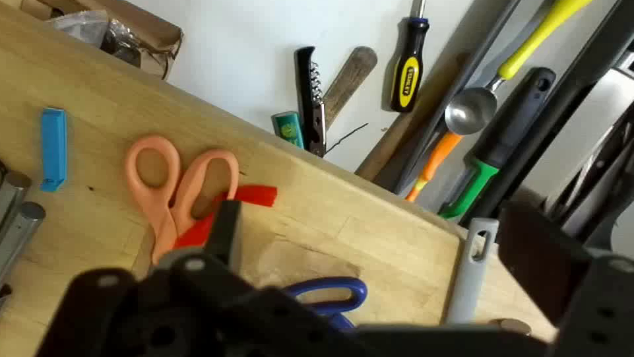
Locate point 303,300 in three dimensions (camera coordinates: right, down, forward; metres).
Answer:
(-0.011, 0.100, 0.398)

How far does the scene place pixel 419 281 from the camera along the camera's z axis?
389 millimetres

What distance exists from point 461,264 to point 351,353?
31.7cm

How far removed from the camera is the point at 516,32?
473mm

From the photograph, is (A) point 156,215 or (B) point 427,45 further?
(B) point 427,45

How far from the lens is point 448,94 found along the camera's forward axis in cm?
48.0

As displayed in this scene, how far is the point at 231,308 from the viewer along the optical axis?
9.2cm

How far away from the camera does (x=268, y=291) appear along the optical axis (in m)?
0.098

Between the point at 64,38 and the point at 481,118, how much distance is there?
1.244ft

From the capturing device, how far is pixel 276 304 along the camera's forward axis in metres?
0.093

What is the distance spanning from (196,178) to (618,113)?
41.3 cm

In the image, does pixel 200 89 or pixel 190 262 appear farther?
pixel 200 89

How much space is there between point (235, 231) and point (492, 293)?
0.326 metres

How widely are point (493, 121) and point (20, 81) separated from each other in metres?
0.439

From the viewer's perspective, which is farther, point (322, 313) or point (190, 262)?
point (322, 313)

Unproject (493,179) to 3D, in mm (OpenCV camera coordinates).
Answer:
(189, 0, 542)

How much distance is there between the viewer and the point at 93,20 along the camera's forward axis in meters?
0.427

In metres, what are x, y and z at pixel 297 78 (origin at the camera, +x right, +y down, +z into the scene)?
(-0.022, -0.106, 0.513)

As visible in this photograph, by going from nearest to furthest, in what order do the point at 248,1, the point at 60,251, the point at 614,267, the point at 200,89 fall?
the point at 614,267 < the point at 60,251 < the point at 248,1 < the point at 200,89

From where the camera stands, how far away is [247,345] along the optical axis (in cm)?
9.1

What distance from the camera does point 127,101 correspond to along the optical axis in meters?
0.334

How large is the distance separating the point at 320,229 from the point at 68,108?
0.677 ft

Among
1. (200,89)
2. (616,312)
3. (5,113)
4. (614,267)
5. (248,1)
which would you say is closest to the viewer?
(616,312)
